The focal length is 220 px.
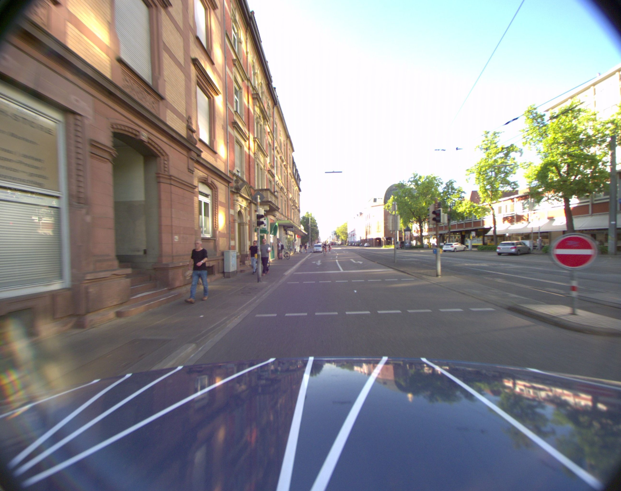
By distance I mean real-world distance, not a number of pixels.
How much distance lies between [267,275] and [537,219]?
37532 mm

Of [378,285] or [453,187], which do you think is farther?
[453,187]

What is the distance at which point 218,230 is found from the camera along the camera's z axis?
32.2 feet

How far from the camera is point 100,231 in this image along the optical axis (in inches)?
172

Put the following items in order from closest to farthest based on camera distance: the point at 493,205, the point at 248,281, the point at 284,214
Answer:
1. the point at 248,281
2. the point at 284,214
3. the point at 493,205

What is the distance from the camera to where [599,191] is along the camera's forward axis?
800 inches

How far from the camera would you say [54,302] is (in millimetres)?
3727

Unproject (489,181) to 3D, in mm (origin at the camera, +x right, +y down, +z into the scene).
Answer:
(24557, -9135, 30195)

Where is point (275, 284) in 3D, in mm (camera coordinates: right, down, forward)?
(-1609, 1610, 9563)

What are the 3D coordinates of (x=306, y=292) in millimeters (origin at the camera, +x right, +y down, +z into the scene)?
(-210, 1648, 8100)

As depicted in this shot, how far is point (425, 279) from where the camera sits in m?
9.50

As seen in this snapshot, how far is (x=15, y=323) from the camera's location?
3.29 meters

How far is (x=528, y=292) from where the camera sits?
684cm

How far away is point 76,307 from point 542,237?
47.8 metres

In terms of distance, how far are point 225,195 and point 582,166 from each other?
28.5 metres

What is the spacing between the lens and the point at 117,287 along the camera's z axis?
181 inches

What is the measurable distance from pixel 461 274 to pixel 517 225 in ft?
105

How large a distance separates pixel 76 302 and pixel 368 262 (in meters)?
18.0

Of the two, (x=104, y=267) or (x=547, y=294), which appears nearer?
(x=104, y=267)

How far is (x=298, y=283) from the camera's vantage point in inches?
380

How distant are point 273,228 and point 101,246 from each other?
14.8 meters

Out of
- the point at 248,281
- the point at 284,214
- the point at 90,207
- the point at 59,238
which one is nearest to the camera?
the point at 59,238

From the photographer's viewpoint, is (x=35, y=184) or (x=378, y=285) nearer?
(x=35, y=184)
